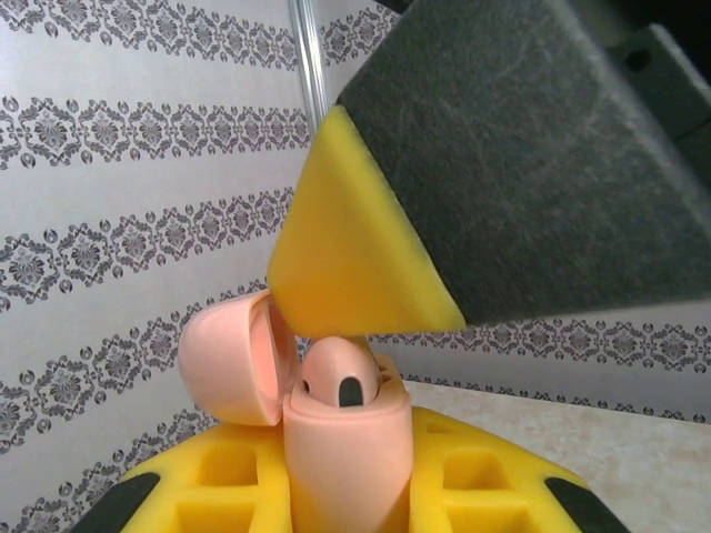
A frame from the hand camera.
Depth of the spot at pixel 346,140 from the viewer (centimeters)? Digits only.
6.1
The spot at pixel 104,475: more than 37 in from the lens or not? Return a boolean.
false
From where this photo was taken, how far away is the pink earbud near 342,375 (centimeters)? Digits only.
6.7
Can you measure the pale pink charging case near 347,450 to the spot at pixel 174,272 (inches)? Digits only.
22.5
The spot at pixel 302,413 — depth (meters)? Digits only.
0.064
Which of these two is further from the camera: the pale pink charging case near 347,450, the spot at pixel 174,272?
spot at pixel 174,272
